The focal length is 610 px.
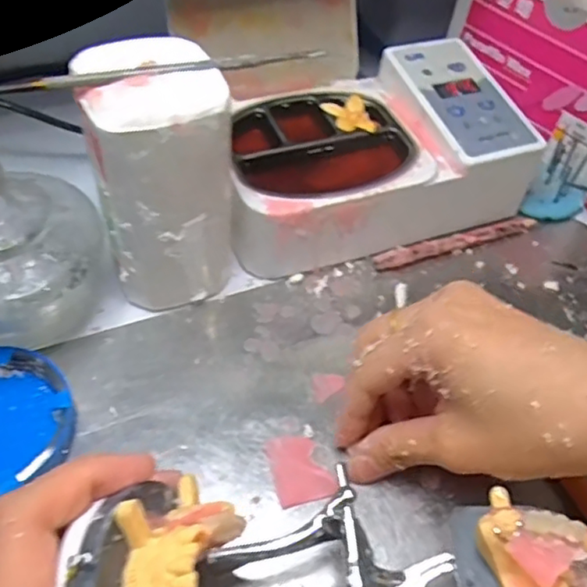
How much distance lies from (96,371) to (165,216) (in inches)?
3.54

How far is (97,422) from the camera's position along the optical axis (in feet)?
0.953

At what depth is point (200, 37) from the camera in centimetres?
38.1

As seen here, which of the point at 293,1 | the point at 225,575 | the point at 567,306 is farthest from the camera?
the point at 293,1

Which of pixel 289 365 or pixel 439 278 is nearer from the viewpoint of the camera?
pixel 289 365

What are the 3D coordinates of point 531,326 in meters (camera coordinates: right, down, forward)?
(0.092, 0.013, 0.236)

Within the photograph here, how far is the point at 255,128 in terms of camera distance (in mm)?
373

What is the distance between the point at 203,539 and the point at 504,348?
5.00 inches

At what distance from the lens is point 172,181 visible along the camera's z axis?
0.888ft

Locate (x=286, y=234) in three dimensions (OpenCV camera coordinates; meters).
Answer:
(-0.004, -0.032, 0.328)

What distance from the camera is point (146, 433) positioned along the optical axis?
0.288 meters

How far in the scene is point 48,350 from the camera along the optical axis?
315mm

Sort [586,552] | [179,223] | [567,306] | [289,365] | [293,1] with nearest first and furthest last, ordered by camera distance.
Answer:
[586,552]
[179,223]
[289,365]
[567,306]
[293,1]

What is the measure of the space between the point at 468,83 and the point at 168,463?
29.1 centimetres

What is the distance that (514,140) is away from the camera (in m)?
0.361

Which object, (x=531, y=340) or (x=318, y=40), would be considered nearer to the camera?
(x=531, y=340)

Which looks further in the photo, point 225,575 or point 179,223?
point 179,223

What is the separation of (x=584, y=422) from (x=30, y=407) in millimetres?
241

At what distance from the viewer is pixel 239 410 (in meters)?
0.301

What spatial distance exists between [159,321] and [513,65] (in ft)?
0.984

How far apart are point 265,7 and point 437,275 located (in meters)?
0.205

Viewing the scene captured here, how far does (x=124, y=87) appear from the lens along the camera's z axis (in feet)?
0.831

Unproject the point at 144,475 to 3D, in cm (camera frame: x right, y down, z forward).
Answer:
(-4.5, 5.5, 18.6)
